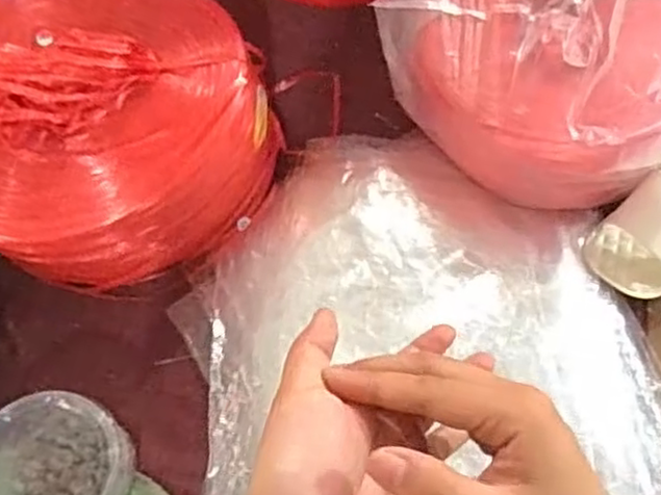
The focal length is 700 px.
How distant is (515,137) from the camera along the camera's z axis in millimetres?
569

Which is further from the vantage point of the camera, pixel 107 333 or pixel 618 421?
pixel 107 333

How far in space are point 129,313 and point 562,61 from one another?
1.482 ft

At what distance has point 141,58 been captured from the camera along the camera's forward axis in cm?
61.7

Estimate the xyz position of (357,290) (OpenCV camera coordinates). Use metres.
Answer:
(0.027, 0.038, 0.630)

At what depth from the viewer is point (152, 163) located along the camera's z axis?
0.622 m

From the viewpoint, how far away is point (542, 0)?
2.011 ft

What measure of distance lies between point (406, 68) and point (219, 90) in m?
0.166

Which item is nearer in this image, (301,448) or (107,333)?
(301,448)

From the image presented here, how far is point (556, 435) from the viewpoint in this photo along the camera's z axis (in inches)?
10.20

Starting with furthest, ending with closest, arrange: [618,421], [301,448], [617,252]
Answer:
[617,252] > [618,421] > [301,448]

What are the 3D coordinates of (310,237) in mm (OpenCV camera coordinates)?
(-15, -9, 666)

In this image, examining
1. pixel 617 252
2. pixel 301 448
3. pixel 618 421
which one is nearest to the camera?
pixel 301 448

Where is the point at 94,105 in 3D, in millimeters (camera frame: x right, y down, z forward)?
(-184, -115, 614)

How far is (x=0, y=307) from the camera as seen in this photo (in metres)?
0.718

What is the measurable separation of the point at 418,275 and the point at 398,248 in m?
0.033

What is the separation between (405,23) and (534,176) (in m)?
0.184

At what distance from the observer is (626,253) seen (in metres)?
0.637

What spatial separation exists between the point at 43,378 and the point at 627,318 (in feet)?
1.770

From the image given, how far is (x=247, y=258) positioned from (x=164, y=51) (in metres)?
0.195

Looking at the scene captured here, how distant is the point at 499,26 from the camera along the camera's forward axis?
610 mm

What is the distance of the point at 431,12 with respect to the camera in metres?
0.627
